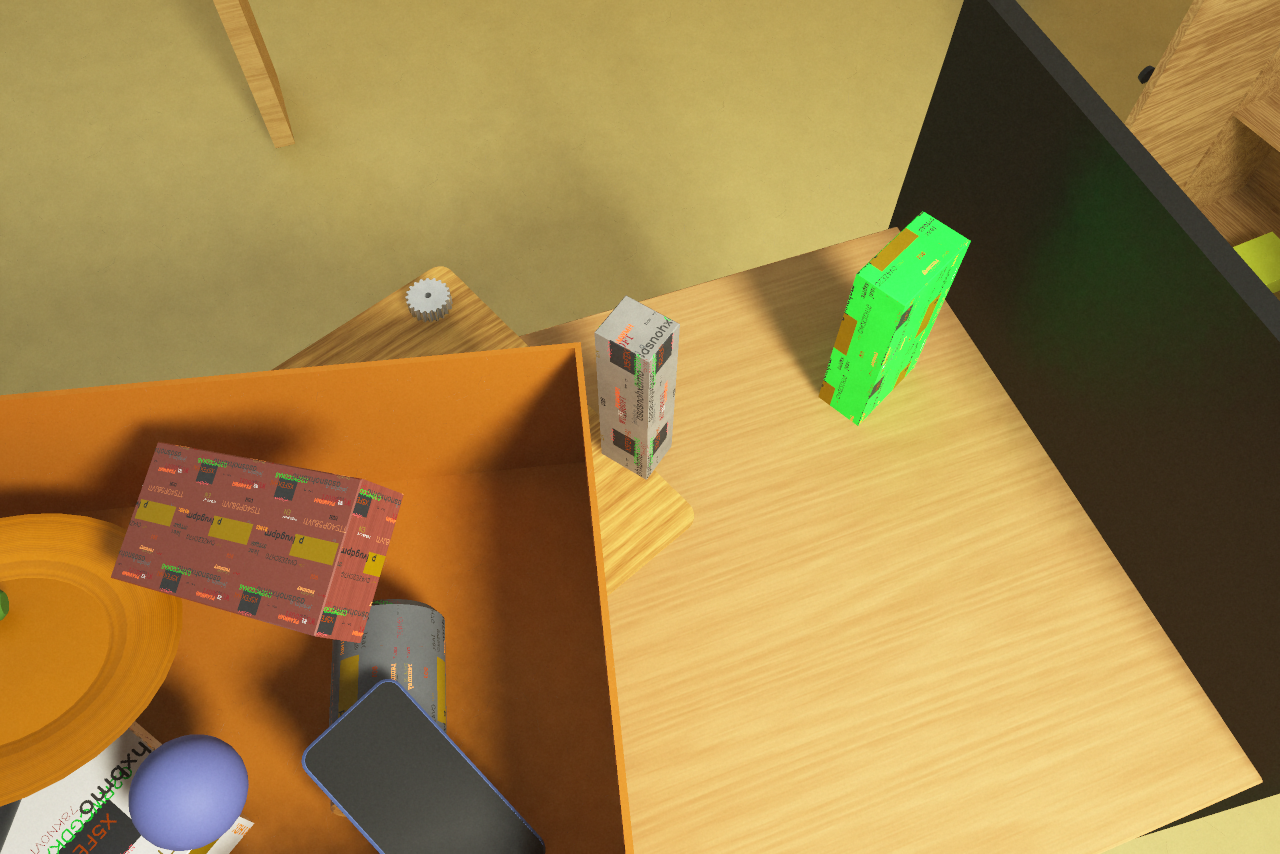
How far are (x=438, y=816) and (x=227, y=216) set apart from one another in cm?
164.9

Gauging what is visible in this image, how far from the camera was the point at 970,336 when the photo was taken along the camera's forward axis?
89.1 cm

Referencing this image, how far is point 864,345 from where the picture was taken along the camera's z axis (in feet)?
2.494

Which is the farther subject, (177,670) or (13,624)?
(177,670)

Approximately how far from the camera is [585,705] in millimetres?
714

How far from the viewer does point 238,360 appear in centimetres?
176.9

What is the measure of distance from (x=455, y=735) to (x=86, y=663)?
24.6 centimetres

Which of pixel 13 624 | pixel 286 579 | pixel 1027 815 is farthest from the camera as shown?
pixel 1027 815

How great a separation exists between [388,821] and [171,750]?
13.7cm

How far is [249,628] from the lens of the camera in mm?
743

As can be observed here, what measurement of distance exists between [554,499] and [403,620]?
0.176m

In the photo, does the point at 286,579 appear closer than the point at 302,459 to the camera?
Yes

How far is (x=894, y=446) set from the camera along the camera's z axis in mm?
833

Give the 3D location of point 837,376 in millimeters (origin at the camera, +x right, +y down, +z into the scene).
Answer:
(166, -42, 815)

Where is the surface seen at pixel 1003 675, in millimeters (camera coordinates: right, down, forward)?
(275, 188, 733)

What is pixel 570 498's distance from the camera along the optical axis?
0.800 meters

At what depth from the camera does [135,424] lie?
2.269 ft

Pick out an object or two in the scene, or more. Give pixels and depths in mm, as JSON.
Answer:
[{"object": "box", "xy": [260, 539], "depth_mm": 573}]
